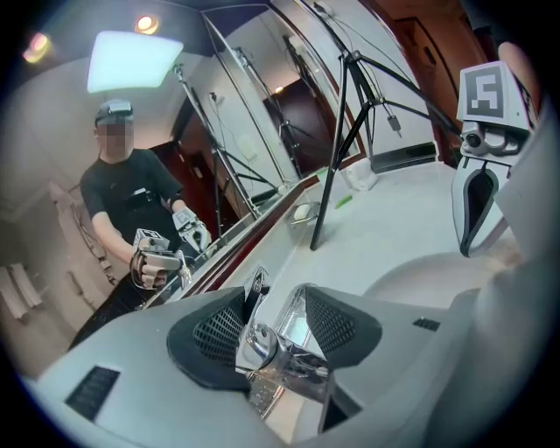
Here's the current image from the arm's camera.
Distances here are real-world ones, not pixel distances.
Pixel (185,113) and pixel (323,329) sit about 176.5 cm from each other.
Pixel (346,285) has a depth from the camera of 20.1 cm.
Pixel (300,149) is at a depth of 67.2 cm.
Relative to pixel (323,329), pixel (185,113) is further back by 86.2 cm.
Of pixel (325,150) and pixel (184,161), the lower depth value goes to pixel (325,150).
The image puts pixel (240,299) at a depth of 9.8 cm.
